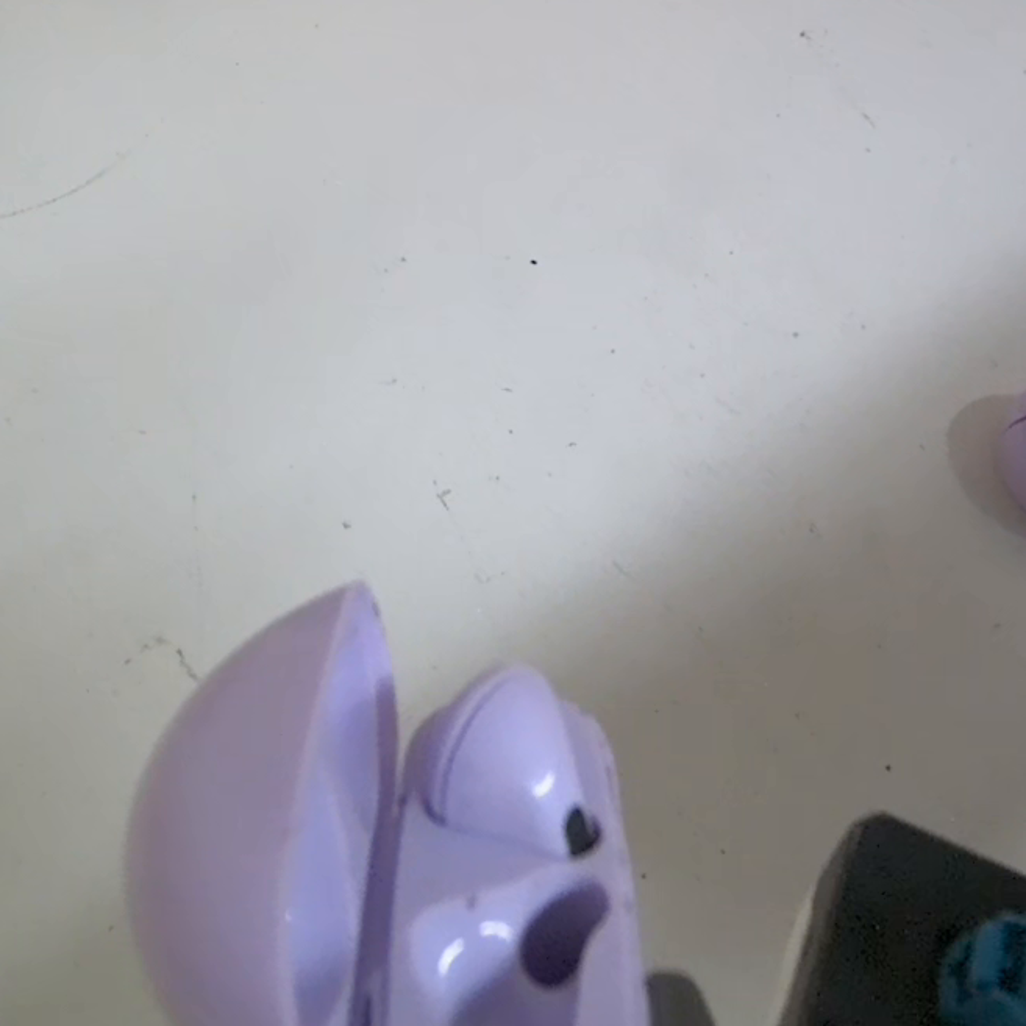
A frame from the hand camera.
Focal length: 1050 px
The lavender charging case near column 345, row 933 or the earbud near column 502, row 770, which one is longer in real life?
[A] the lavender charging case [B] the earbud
A
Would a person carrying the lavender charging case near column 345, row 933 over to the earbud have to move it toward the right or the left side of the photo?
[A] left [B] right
B
